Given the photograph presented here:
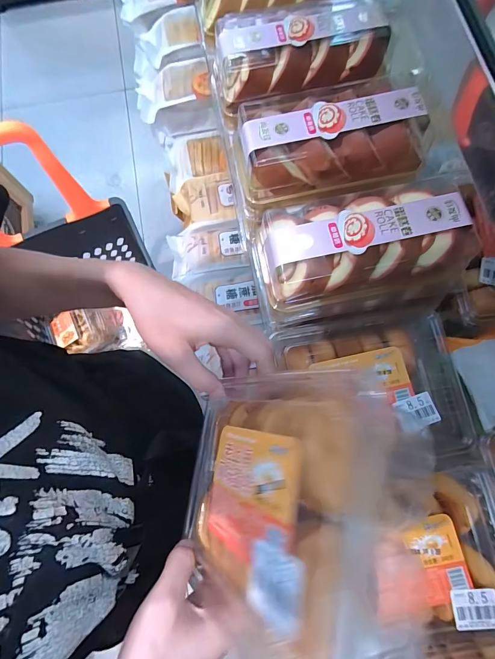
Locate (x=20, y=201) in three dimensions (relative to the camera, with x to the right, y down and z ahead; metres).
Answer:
(-0.877, -0.496, 1.309)

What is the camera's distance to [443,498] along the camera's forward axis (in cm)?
31.9

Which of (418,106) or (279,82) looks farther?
(279,82)

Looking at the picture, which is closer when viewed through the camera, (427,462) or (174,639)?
(174,639)

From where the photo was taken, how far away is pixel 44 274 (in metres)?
0.29

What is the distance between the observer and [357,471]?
181mm

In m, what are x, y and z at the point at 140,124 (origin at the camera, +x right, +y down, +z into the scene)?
(-0.458, -0.877, 1.445)

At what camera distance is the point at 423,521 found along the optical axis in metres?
0.31

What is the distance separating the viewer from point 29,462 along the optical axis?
22.8 centimetres

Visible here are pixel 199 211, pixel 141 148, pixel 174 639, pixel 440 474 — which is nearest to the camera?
pixel 174 639

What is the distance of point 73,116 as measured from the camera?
1.60 meters

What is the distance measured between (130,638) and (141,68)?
1001mm

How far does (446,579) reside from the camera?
0.994 feet

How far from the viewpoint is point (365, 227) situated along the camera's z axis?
311 mm

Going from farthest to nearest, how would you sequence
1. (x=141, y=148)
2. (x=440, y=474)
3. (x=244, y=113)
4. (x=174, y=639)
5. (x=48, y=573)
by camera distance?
1. (x=141, y=148)
2. (x=244, y=113)
3. (x=440, y=474)
4. (x=48, y=573)
5. (x=174, y=639)

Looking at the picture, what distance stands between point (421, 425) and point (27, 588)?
33.9cm

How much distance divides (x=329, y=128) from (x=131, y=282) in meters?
0.25

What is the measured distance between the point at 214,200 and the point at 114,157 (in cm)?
110.5

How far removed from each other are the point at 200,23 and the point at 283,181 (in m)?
0.40

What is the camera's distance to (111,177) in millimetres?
1548

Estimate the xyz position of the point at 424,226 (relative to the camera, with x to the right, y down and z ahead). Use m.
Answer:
(0.161, -0.094, 0.308)

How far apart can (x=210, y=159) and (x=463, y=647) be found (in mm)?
807

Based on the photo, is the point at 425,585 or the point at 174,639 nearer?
the point at 174,639
